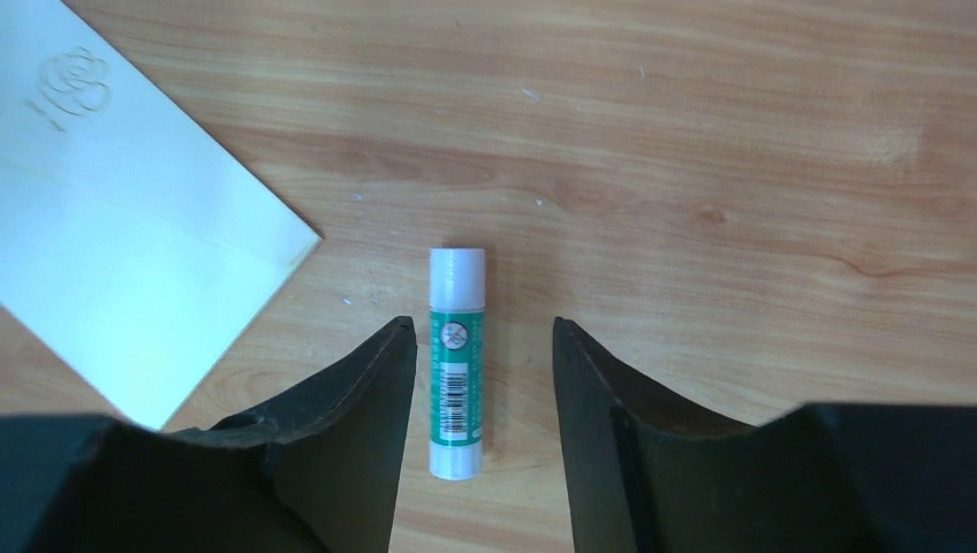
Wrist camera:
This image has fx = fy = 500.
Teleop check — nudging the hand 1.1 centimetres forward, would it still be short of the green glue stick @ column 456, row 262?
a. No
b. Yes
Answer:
b
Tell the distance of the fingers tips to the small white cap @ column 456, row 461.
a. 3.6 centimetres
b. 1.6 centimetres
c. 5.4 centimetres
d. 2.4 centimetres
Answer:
c
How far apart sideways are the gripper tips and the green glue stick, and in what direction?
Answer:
0.3 centimetres left
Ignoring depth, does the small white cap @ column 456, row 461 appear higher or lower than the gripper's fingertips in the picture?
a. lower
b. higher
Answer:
a
